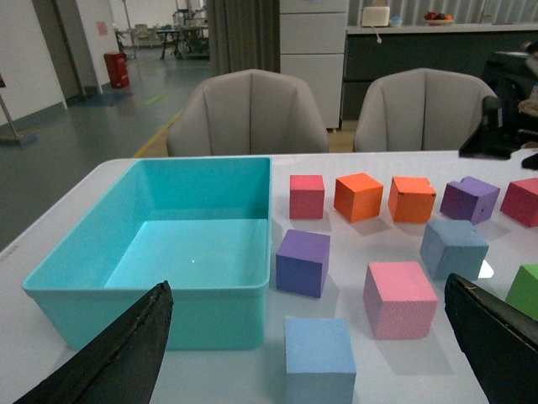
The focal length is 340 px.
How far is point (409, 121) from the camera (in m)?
1.039
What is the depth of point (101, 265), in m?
0.462
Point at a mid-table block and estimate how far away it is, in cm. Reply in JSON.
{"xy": [453, 246], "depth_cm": 42.3}
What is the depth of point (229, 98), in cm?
107.1
